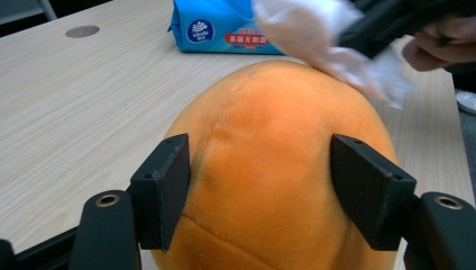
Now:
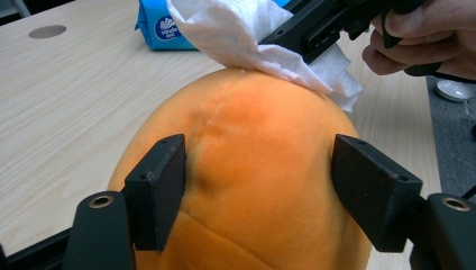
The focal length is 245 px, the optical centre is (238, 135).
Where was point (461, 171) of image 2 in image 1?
out of view
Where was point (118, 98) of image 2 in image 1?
[152, 96]
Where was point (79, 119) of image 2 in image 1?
[116, 115]
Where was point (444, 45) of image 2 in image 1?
out of view
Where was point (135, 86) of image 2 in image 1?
[167, 85]
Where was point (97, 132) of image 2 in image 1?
[133, 127]
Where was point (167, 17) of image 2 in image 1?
[200, 20]
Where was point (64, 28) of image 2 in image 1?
[97, 28]
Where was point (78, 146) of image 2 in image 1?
[116, 140]
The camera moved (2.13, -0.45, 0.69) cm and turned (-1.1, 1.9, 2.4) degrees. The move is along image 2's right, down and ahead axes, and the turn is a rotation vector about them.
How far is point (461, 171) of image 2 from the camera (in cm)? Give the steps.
Same point in image 1: out of view, so can't triangulate
Estimated depth ≈ 98.1 cm
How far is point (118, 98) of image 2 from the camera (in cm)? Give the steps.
Same point in image 1: (152, 96)
Lens distortion: small
With the camera's turn undone = (152, 96) rotated by (1.1, -1.9, -2.4) degrees = (141, 95)
Shift in x = 141 − 118 = 23 px
Pixels from centre = 141 − 238 = -97 px
Depth = (focal length × move right − pixels from centre × move ahead) ÷ shift = (245 × 2.13 − (-97) × 0.69) ÷ 23 = (521.85 − (-66.93)) ÷ 23 = 588.78 ÷ 23 = 25.6 cm
